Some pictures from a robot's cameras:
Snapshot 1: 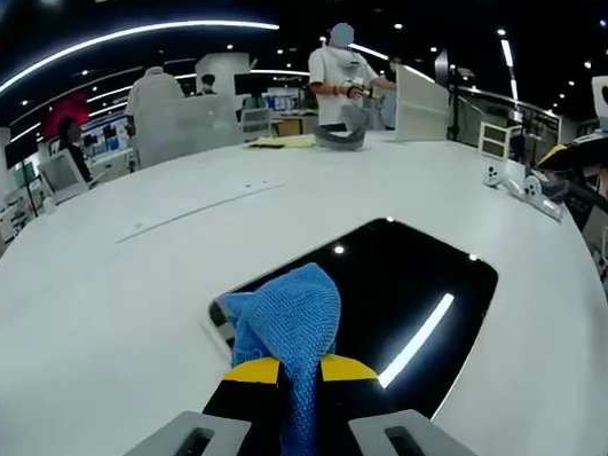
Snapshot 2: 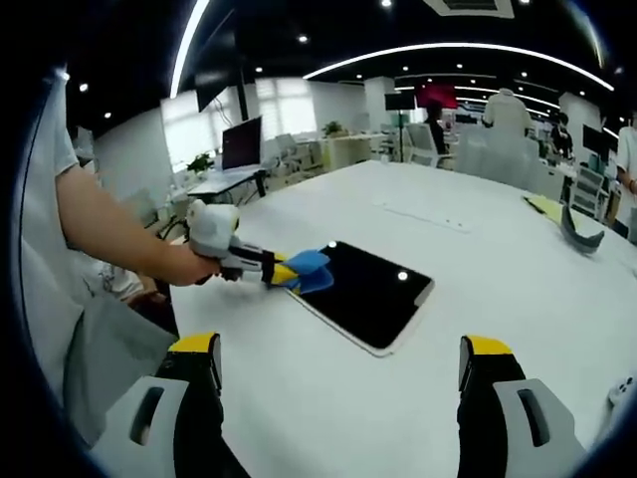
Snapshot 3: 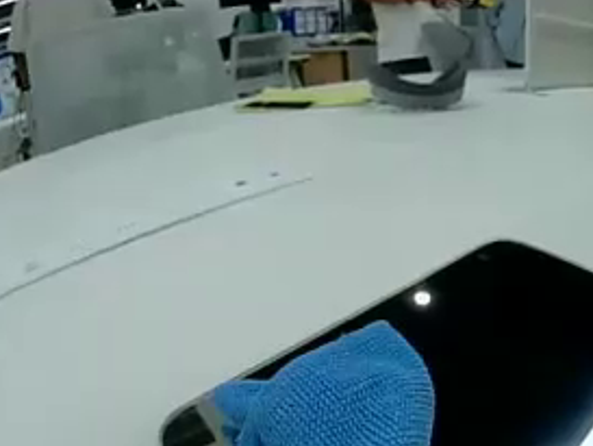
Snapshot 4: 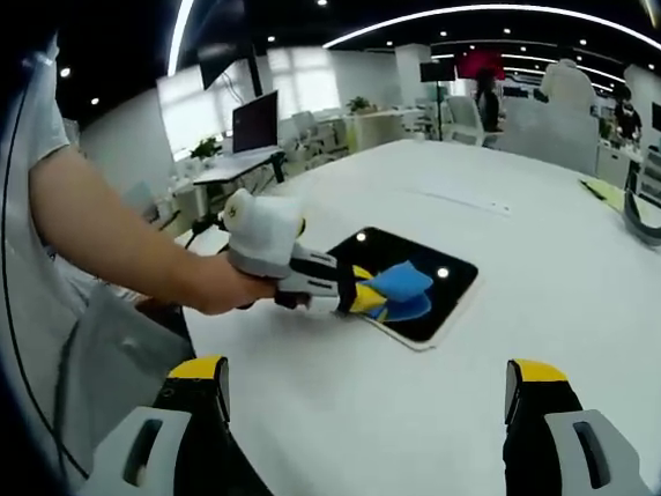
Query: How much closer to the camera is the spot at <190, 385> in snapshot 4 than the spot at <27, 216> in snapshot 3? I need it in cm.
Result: 37.8 centimetres
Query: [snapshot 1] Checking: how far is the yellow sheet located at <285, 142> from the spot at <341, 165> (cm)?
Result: 38.8 centimetres
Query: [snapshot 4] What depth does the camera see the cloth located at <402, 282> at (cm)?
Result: 27.3 centimetres
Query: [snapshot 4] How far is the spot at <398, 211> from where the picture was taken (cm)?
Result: 49.9 centimetres
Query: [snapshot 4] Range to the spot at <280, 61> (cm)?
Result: 373.5 centimetres
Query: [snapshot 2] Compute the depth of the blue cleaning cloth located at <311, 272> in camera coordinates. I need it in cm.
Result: 34.5 centimetres
